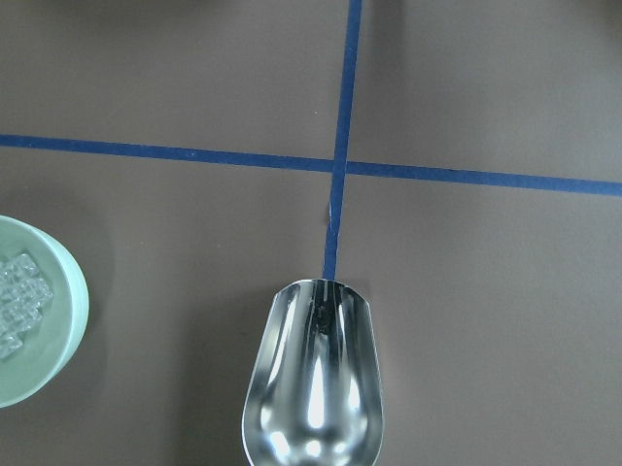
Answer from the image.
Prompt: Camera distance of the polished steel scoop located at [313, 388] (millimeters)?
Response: Looks like 323mm.

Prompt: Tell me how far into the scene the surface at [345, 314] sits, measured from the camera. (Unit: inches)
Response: The camera is 13.3in from the surface at [345, 314].

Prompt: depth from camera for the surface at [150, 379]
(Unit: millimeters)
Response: Around 360mm.

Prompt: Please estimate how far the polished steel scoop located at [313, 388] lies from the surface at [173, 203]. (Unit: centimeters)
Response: They're about 18.2cm apart.

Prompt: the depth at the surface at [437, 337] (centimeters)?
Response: The surface at [437, 337] sits about 34.5cm away.

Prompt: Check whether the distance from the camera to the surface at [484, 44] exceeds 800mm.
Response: no

